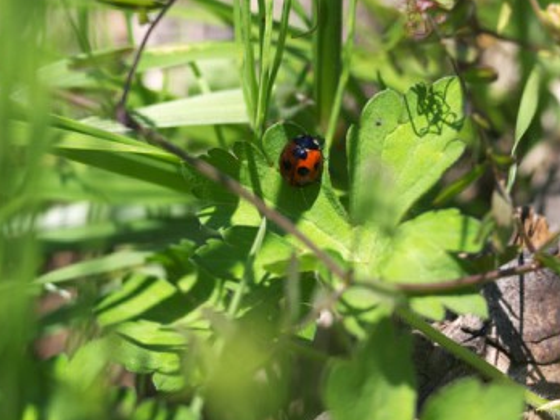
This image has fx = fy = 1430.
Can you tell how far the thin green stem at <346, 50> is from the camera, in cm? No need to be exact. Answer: Estimated at 21 centimetres.
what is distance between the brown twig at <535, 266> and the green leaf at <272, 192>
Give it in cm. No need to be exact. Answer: They're about 4 centimetres apart.
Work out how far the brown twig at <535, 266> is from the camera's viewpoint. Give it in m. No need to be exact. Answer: About 0.18 metres from the camera.
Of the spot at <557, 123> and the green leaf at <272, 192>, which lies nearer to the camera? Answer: Should be the green leaf at <272, 192>.
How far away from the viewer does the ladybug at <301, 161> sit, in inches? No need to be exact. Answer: Looks like 8 inches.
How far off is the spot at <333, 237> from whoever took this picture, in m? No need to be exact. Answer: About 0.19 metres from the camera.
